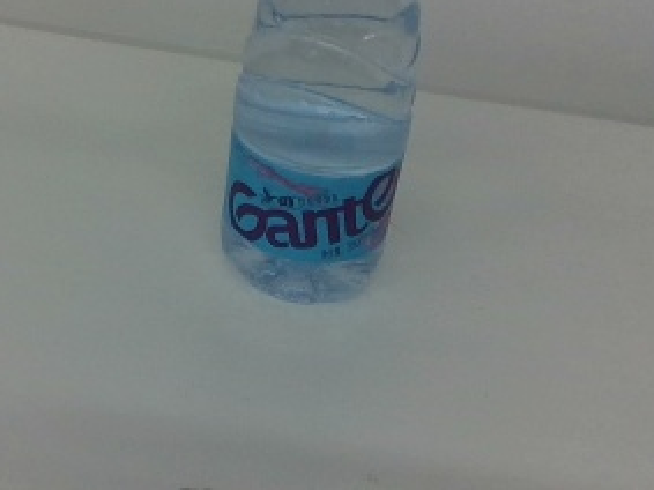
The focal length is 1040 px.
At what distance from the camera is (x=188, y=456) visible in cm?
32.5

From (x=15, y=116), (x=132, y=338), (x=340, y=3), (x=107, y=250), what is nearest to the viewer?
(x=340, y=3)

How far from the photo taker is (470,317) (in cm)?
41.3

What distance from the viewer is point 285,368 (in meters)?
0.369

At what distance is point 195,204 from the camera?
0.446 metres

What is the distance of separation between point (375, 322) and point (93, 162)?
15.4 cm

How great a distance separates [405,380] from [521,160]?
194 mm

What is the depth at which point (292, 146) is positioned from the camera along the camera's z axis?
13.90 inches

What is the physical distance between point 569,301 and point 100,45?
0.290 m

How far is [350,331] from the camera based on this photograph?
39.3 centimetres

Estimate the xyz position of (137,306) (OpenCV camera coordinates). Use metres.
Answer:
(-0.070, 0.023, 0.382)

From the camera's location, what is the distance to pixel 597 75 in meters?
0.627

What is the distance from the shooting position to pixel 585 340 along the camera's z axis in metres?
0.414

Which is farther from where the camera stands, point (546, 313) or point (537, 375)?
point (546, 313)

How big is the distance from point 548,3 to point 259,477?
376mm

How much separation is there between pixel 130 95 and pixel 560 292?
231 millimetres

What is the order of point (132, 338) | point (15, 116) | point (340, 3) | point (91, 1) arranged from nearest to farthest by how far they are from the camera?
point (340, 3) → point (132, 338) → point (15, 116) → point (91, 1)

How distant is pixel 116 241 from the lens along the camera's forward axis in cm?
41.4

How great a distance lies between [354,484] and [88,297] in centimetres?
12.4

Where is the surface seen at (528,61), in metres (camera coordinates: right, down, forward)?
(0.116, -0.107, 0.623)

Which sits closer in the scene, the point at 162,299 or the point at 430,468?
the point at 430,468

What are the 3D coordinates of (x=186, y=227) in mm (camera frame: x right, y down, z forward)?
(-58, -7, 430)

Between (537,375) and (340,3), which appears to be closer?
(340,3)
